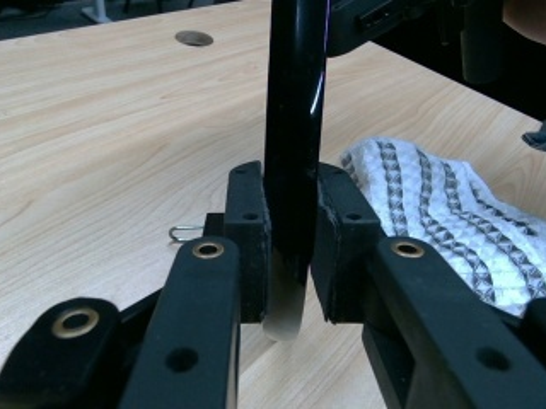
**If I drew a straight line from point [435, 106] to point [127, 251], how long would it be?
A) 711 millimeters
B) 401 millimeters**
B) 401 millimeters

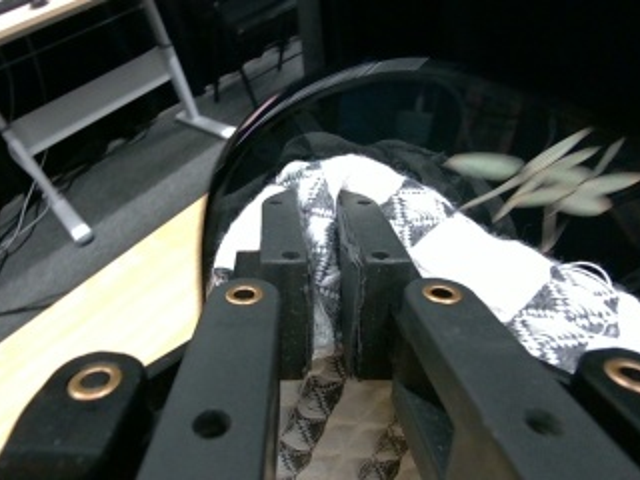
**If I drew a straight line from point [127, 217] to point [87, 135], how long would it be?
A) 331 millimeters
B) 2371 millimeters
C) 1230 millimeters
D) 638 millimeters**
D) 638 millimeters

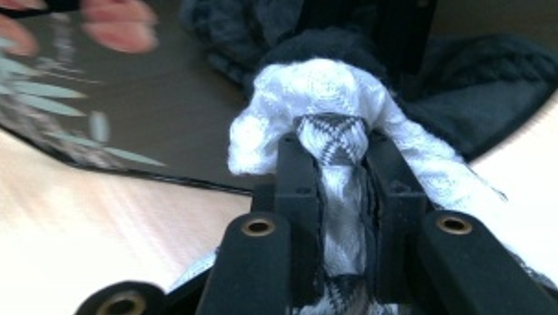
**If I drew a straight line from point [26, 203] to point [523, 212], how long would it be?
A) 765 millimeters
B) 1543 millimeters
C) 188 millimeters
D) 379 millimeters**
C) 188 millimeters

